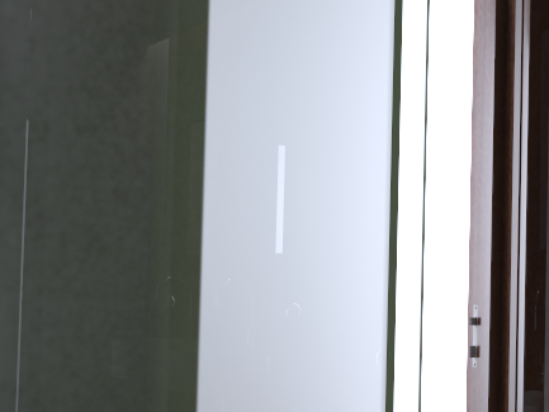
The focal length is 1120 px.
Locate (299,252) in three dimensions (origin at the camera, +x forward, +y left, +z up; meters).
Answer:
(1.24, -0.03, -0.05)

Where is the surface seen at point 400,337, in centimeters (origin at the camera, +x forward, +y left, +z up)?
(130, -15, -15)

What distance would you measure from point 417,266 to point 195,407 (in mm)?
319

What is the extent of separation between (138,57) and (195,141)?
10cm

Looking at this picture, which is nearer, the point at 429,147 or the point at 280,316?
the point at 280,316

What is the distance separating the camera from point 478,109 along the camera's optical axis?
2485mm

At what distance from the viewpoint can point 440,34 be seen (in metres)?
4.26

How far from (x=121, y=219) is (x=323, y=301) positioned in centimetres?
25

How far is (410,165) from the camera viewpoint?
4.32 ft

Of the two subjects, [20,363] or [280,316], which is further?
[280,316]

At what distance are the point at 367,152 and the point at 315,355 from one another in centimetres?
24

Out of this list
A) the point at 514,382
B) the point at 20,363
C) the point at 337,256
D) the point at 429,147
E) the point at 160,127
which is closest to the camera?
the point at 20,363

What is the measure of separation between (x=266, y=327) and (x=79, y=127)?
29 cm

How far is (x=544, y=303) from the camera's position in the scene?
7.82ft

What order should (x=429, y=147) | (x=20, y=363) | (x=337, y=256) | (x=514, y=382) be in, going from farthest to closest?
(x=429, y=147) → (x=514, y=382) → (x=337, y=256) → (x=20, y=363)

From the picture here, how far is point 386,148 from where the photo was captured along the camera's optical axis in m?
1.30

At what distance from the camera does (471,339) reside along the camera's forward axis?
8.13 feet

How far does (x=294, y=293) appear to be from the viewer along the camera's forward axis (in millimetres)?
1234

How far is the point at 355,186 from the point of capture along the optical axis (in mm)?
1278

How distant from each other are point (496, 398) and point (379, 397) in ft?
3.93

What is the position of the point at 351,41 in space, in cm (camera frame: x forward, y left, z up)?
(128, -9, 19)

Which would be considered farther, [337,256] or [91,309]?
[337,256]

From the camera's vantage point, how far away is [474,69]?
252 centimetres
